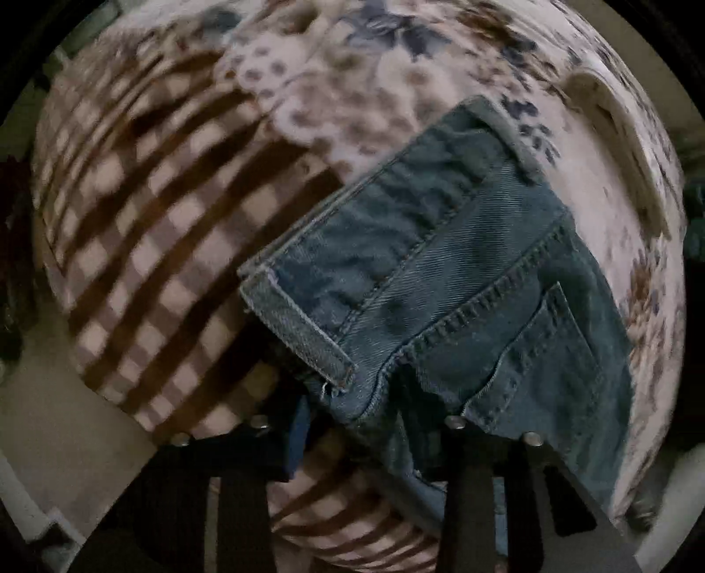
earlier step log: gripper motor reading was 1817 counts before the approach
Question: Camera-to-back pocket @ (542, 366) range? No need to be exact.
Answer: 129 mm

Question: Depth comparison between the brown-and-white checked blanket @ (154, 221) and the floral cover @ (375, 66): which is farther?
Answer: The floral cover

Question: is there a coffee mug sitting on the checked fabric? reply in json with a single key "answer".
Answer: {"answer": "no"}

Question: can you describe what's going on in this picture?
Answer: a pair of blue denim jeans is lying on fabric that has a brown and white checked part and a floral part. the dark fingers of a gripper reach in from the bottom edge, right by the denim. the view is round and dark at the corners, like a wide-angle lens.

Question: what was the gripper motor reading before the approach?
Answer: it was 1817 counts.

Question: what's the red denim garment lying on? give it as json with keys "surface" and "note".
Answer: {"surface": "checked and floral fabric", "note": "the denim is blue, not red"}

